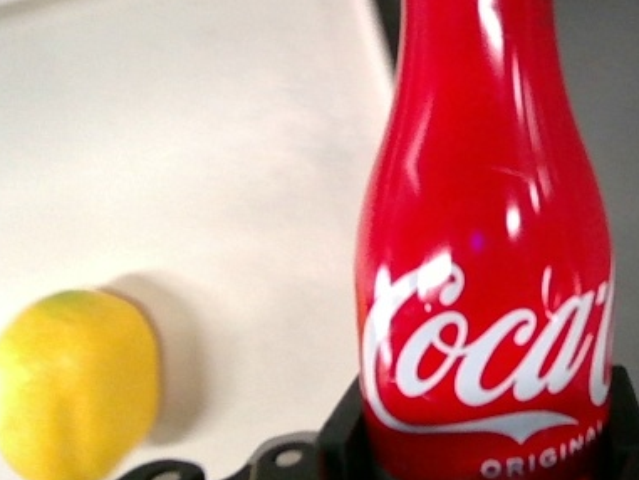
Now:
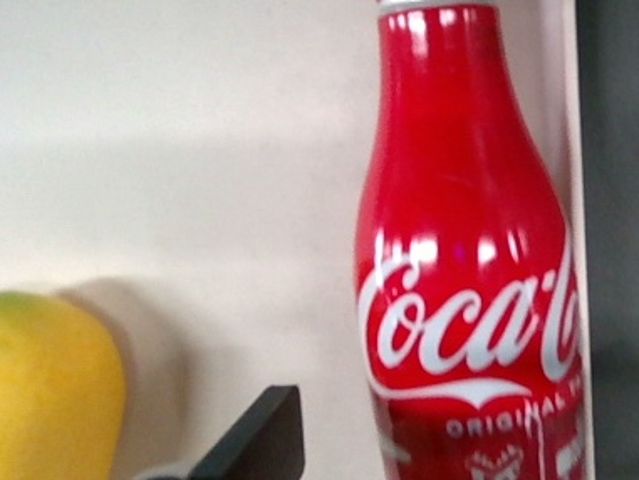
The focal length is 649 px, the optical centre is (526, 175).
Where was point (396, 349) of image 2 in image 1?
moved
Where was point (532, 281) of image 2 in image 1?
moved
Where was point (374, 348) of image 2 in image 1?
moved
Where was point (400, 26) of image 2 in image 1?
moved
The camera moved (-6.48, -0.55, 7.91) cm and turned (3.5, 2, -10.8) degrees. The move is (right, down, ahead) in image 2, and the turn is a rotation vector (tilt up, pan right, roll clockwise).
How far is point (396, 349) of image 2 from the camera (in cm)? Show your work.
In image 1: it moved, so can't triangulate
Depth ≈ 13.7 cm
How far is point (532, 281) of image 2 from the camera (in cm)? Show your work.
In image 1: it moved, so can't triangulate
Depth ≈ 13.8 cm
